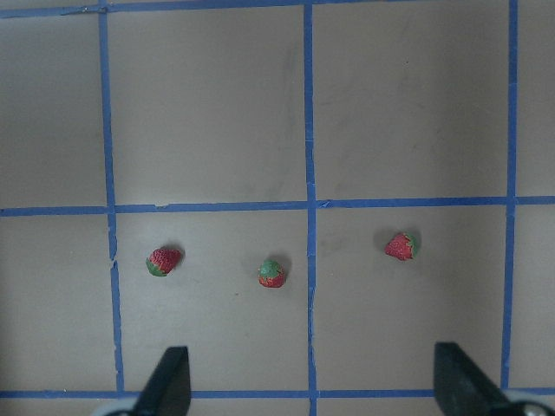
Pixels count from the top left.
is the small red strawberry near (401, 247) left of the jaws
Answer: no
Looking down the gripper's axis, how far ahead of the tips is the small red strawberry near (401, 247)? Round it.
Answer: 30cm
